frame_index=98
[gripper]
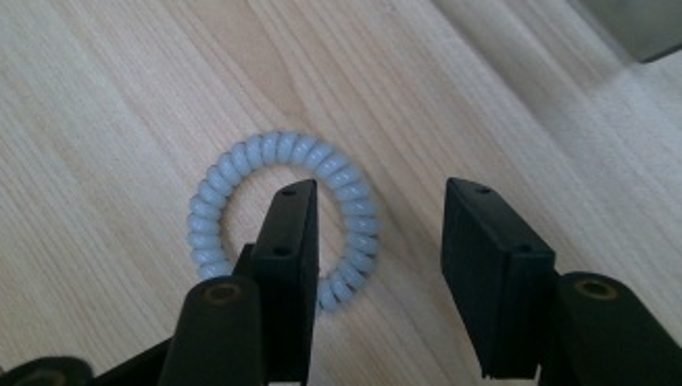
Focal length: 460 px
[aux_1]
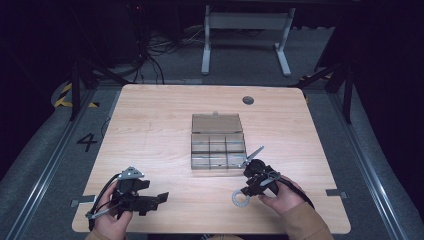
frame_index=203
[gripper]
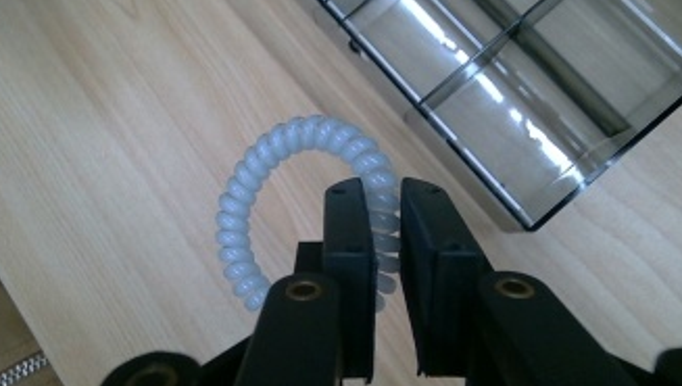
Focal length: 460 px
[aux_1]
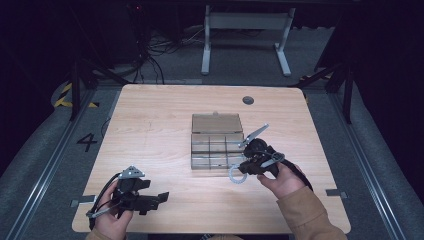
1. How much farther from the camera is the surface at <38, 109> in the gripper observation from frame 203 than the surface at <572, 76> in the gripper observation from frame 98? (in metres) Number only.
0.100
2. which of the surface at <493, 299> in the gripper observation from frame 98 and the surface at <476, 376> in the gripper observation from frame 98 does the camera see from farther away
surface at <476, 376> in the gripper observation from frame 98
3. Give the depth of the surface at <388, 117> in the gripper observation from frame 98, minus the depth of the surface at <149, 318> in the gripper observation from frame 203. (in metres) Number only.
-0.078
